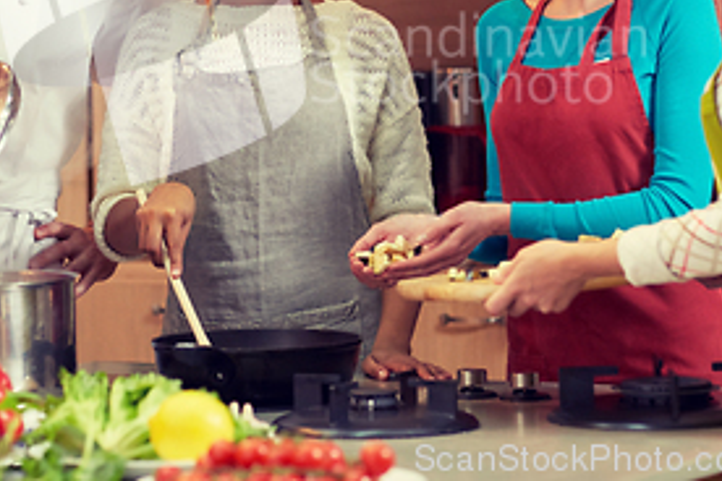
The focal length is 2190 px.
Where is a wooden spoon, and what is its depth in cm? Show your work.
Location: (179, 288)
Edges: (134, 189), (207, 346)
Size in the image = √((207 - 134)² + (346 - 189)²) = 173 px
True size ≈ 21.1 cm
Depth = focal length · true size / size in the image = 2190 · 21.1 / 173 = 267.1 cm
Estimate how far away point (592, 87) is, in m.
3.124
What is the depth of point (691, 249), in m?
2.405
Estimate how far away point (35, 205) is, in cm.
341.8
